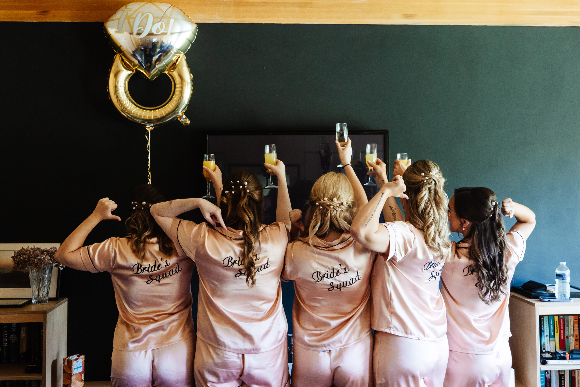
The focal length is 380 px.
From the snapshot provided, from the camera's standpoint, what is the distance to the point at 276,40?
9.45ft

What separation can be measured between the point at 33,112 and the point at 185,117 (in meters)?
1.14

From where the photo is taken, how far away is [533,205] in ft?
9.59

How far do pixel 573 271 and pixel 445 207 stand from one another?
5.93 feet

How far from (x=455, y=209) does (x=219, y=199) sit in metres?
1.24

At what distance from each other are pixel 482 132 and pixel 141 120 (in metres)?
2.51

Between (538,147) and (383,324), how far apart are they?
82.6 inches

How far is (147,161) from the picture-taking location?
2830 mm

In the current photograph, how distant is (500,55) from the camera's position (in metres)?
2.94

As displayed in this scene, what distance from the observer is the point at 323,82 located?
2.89 metres

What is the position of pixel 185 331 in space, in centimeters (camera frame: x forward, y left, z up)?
(195, 53, -70)

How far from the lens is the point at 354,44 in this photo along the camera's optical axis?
9.50ft

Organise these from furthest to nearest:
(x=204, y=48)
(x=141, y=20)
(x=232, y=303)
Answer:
(x=204, y=48) → (x=141, y=20) → (x=232, y=303)

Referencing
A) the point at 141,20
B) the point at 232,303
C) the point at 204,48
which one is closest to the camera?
the point at 232,303

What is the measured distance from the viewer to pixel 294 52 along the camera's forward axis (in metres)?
2.88

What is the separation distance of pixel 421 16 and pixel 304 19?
2.91 ft

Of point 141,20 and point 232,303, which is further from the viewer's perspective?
point 141,20

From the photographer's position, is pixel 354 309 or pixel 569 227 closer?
pixel 354 309

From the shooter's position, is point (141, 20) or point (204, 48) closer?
point (141, 20)

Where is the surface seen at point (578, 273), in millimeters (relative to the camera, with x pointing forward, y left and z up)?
(2926, -2200, -613)

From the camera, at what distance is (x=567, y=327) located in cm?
252

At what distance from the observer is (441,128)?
291 cm

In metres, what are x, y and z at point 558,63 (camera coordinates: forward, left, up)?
(2.95, -2.07, 1.00)
